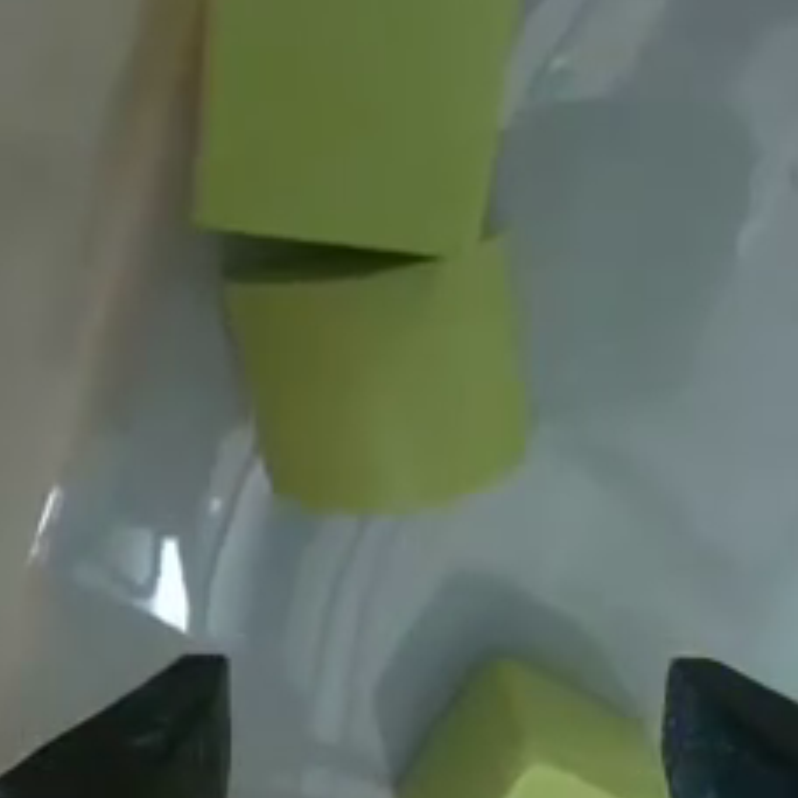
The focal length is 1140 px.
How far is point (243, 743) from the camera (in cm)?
17.5
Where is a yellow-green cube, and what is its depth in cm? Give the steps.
Position in the image: (362, 1)
Edge pixels: (206, 62), (498, 96)
Span in pixels = √((498 − 206)² + (96 − 62)²) = 294 px
True span ≈ 2.8 cm
Depth = focal length × true span ÷ span in pixels = 1140 × 2.8 ÷ 294 = 10.9 cm
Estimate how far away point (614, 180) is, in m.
0.15
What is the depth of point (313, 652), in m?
0.17
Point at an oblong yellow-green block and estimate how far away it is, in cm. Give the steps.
Position in the image: (376, 344)
Edge pixels: (253, 403), (519, 360)
Span in pixels = √((519 − 253)² + (403 − 360)²) = 269 px
True span ≈ 3.2 cm
Depth = focal length × true span ÷ span in pixels = 1140 × 3.2 ÷ 269 = 13.6 cm
